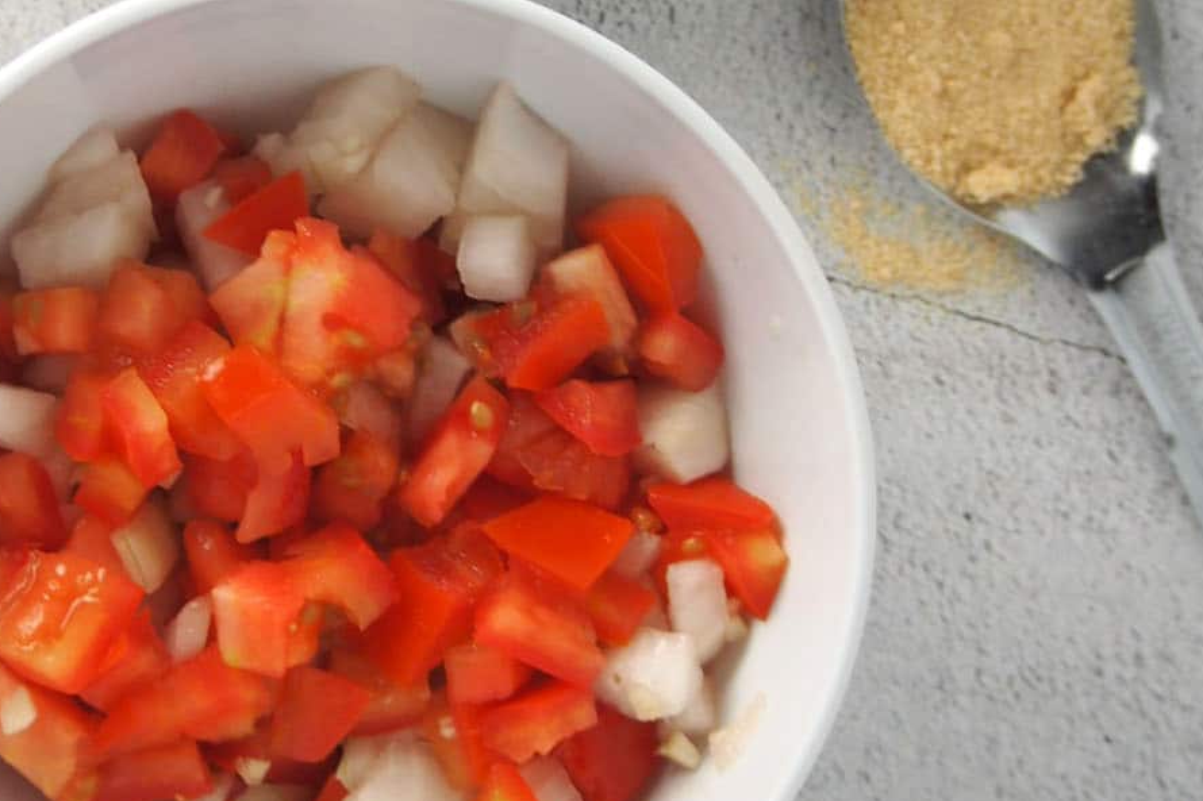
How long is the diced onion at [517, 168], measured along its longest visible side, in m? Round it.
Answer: 0.02 m or so.
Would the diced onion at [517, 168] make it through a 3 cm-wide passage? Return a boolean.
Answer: True
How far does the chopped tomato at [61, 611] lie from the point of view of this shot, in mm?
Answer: It's roughly 370 mm from the lens.
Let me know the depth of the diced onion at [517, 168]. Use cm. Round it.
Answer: It's roughly 39 cm from the lens.
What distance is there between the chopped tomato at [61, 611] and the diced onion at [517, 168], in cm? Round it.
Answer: It comes to 9 cm.
